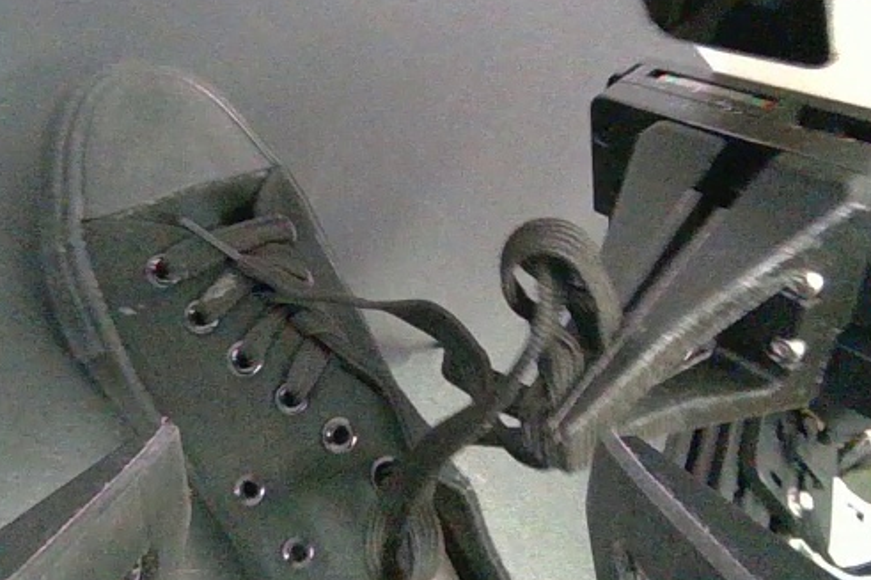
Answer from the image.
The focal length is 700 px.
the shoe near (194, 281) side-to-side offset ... 0.05 meters to the left
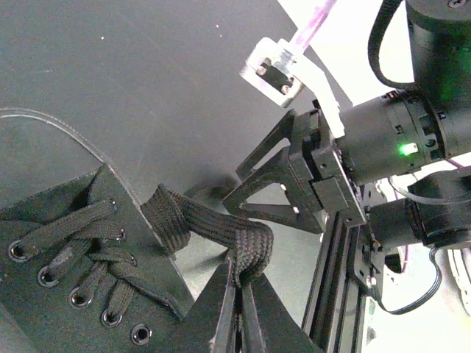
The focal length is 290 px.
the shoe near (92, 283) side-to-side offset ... 0.07 meters to the left
